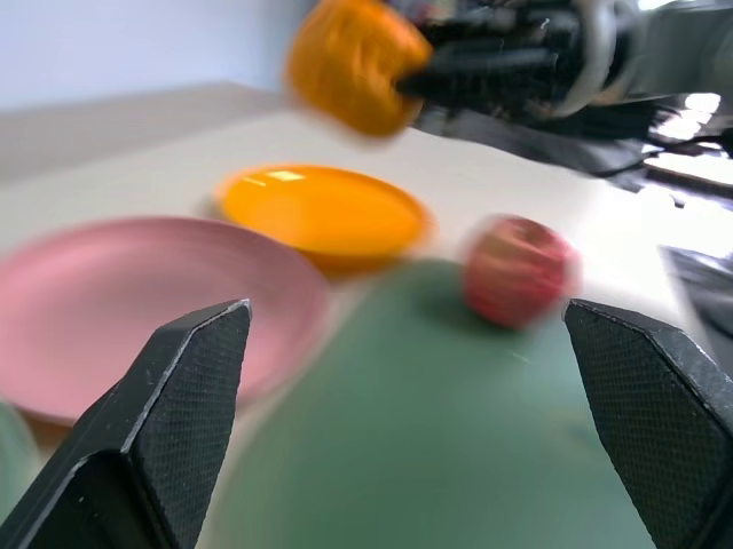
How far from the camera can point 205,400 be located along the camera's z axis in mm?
76

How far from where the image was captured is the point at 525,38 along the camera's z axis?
0.713 feet

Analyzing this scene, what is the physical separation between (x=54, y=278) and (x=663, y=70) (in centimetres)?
38.6

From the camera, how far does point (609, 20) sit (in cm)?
22.7

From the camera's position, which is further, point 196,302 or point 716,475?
point 196,302

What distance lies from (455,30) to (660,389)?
9.64 inches

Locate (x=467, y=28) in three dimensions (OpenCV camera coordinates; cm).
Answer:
(5.7, -14.0, 25.2)

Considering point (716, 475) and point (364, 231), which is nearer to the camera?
point (716, 475)

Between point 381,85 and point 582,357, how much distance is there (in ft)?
0.534

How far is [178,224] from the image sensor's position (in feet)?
1.098

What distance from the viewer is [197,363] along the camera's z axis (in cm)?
7.4

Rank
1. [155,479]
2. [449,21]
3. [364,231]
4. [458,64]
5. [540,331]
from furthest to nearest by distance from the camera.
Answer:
[364,231]
[540,331]
[449,21]
[458,64]
[155,479]

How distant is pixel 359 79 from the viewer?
210mm

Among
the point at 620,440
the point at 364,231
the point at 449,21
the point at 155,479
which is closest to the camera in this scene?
the point at 155,479

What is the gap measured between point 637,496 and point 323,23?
8.49 inches

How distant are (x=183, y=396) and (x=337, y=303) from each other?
243mm

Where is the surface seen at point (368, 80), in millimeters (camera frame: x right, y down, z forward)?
(1, -92, 210)

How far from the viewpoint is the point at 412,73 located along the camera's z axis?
0.205 meters

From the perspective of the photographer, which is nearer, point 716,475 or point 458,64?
point 716,475

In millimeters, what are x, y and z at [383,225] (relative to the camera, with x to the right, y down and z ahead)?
(16, -48, 433)

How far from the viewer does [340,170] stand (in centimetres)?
50.7

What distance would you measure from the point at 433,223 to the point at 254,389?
0.288m

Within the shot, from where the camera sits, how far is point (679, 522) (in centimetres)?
6.4
